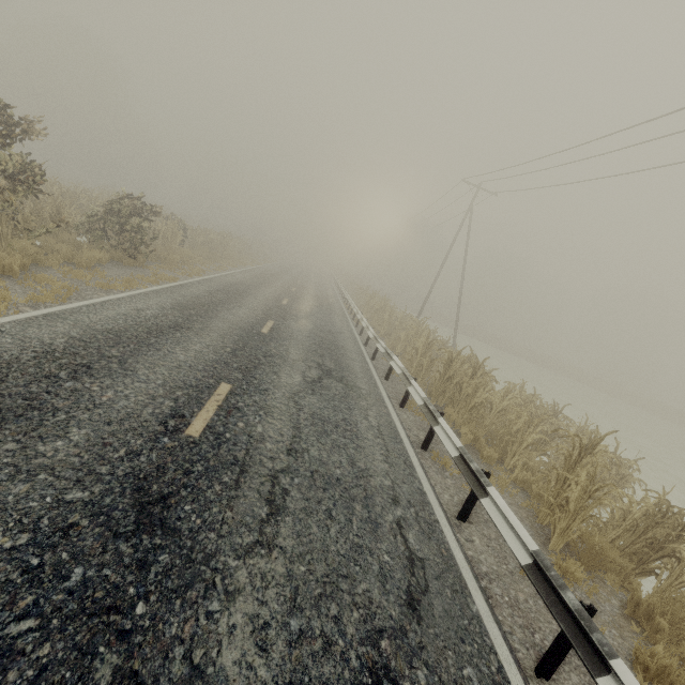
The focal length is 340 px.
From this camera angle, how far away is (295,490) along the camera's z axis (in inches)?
162

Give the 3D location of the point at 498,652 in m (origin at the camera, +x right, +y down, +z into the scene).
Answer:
(1.47, 2.92, 3.23)

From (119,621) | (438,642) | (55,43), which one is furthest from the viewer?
(55,43)

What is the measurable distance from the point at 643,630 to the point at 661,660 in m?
1.01

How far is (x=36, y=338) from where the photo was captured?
17.2 feet

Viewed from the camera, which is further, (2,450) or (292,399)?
(292,399)

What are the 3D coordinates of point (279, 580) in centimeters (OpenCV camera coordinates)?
(-54, 206, 296)

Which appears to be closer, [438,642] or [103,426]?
[438,642]

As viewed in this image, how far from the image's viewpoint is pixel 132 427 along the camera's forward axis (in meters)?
4.06

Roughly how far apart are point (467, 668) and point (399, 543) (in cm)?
124

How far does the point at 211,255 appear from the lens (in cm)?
2267

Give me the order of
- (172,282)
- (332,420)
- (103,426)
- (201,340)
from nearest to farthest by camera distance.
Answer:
(103,426) → (332,420) → (201,340) → (172,282)

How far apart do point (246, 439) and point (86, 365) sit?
8.62ft

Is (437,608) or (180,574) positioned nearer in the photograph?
(180,574)

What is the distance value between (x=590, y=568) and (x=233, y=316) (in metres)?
9.81

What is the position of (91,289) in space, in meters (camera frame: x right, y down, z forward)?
(-6.46, -1.36, 8.81)

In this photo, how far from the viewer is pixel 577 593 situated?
4.72 metres

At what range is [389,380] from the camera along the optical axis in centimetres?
1121

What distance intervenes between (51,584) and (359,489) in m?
3.24

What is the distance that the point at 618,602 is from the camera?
4891 mm

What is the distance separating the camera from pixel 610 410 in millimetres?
32312

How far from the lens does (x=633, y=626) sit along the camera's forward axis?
4461 millimetres

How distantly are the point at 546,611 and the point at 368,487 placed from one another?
254cm
